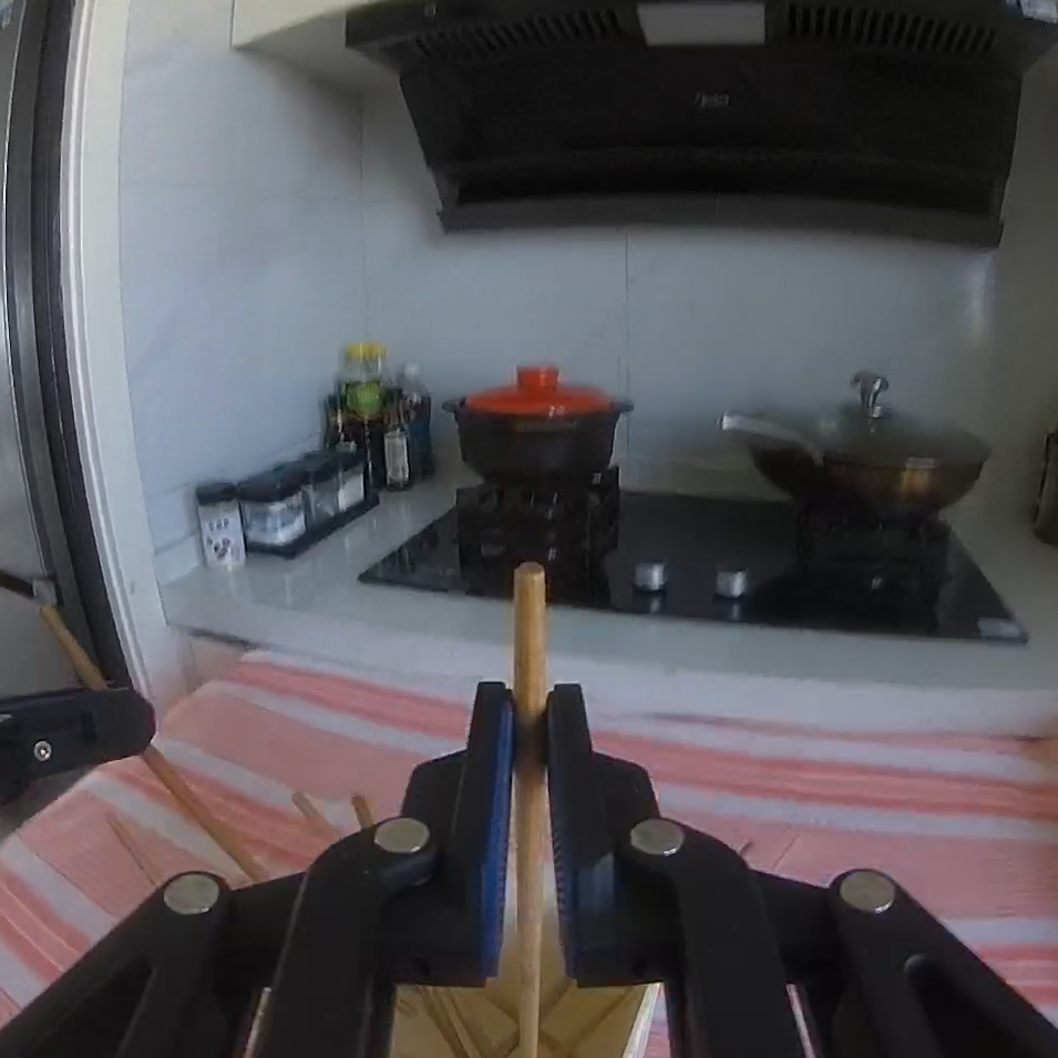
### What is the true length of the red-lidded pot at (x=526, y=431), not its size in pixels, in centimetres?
Probably 21.7 cm.

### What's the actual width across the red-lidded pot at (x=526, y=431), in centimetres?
Something like 15.0 cm.

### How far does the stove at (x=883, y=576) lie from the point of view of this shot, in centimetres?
Estimated at 72.2 cm.

